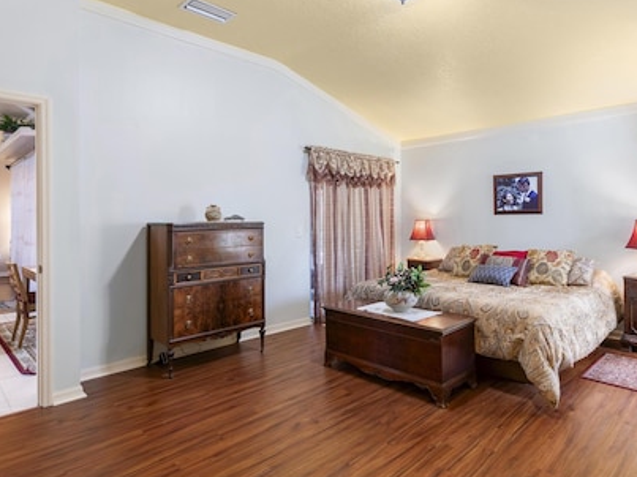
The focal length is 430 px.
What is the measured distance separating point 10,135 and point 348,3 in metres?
5.28

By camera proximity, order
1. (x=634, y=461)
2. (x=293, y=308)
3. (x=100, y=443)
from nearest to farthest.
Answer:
1. (x=634, y=461)
2. (x=100, y=443)
3. (x=293, y=308)

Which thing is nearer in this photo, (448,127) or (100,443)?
(100,443)

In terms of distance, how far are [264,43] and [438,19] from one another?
5.83 feet

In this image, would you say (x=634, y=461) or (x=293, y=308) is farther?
(x=293, y=308)

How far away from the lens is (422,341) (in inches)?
122

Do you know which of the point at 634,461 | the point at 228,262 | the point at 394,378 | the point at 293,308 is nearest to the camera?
the point at 634,461

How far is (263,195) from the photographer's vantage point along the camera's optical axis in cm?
479

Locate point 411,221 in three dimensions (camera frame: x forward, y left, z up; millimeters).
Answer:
(6392, -1443, 259)

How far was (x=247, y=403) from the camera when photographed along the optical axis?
3161mm

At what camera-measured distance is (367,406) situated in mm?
3043

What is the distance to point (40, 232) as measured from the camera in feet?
10.4

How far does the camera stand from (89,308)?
372 cm

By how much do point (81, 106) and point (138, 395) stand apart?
2.32 meters

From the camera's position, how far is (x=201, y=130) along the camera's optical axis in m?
4.27

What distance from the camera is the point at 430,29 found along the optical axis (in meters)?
3.62

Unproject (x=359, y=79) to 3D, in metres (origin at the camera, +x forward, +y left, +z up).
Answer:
(4.82, -0.49, 1.83)

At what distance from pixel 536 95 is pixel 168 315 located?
426 cm

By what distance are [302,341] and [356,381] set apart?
3.96 feet

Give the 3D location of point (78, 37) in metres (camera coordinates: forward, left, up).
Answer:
(3.30, 1.78, 1.51)

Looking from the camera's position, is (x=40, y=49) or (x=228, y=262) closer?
(x=40, y=49)

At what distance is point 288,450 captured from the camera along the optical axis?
2531mm

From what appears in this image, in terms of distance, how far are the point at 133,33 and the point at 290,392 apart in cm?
331
